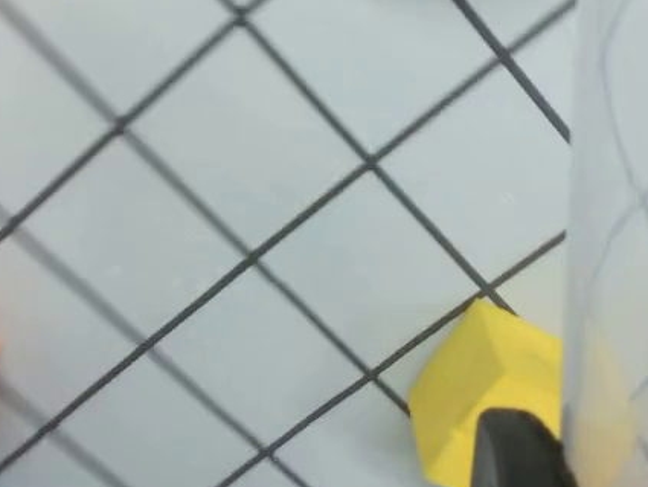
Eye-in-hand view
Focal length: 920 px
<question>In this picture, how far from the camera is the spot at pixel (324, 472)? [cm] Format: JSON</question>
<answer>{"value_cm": 26.6}</answer>
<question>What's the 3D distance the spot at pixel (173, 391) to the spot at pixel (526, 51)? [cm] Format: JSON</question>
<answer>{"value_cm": 12.9}</answer>
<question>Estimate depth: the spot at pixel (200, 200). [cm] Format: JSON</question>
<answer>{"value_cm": 23.3}</answer>
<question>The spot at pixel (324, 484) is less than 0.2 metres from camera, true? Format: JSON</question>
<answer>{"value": false}</answer>
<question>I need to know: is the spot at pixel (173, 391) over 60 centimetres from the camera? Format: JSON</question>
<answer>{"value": false}</answer>
